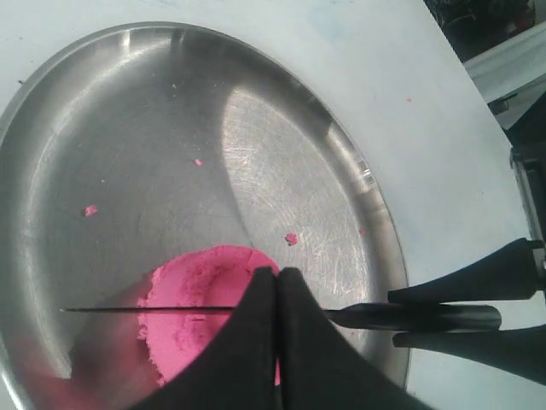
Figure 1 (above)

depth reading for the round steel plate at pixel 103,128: 20 cm.
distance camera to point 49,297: 16 cm.
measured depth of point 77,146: 19 cm.
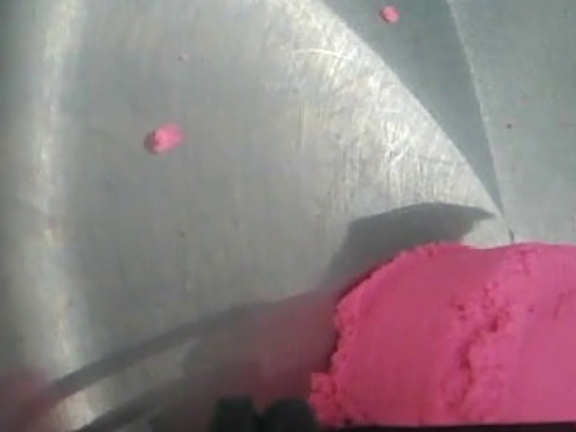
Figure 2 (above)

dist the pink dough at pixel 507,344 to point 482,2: 9 cm.
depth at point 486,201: 18 cm.
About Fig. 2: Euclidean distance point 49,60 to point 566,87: 13 cm.
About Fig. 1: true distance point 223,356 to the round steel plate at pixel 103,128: 15 cm.
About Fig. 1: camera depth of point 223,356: 7 cm.
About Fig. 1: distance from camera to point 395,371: 25 cm.
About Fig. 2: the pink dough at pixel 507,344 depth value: 14 cm.
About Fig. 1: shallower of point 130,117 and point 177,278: Point 177,278.
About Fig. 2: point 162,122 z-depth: 13 cm.
